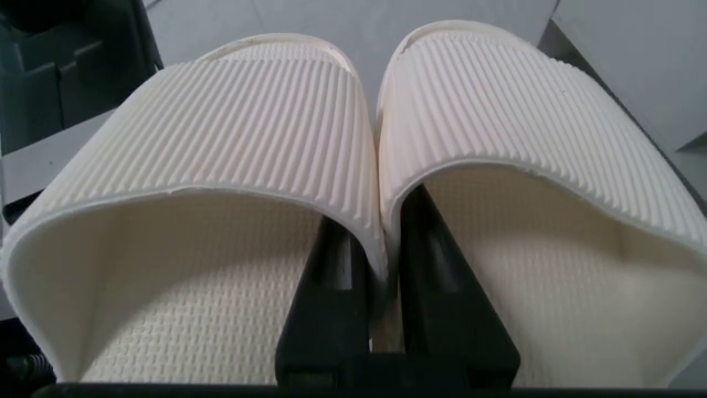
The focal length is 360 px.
The estimated depth of the point at (255,23) from the camera is 0.75 metres.
